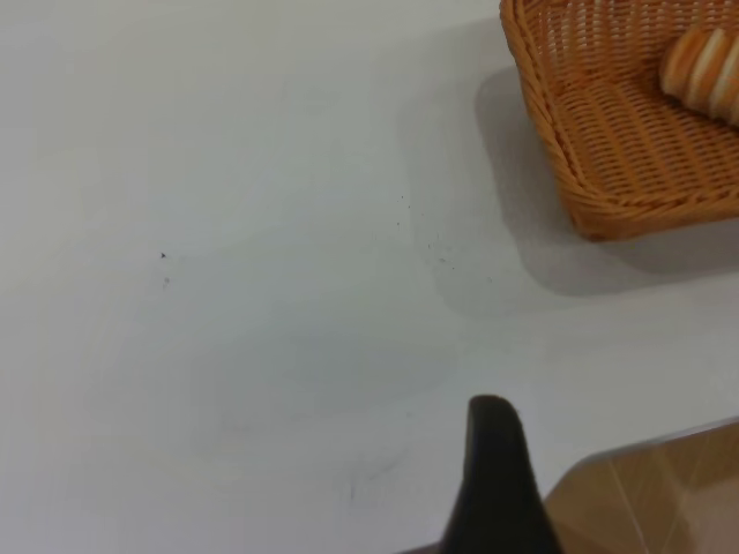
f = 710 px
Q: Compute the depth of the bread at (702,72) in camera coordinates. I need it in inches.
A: ~19.3 inches.
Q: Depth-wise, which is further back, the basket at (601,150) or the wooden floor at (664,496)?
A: The wooden floor.
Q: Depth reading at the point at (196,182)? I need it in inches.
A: ~20.3 inches.
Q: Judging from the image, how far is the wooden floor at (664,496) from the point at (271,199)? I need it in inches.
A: ~25.7 inches.
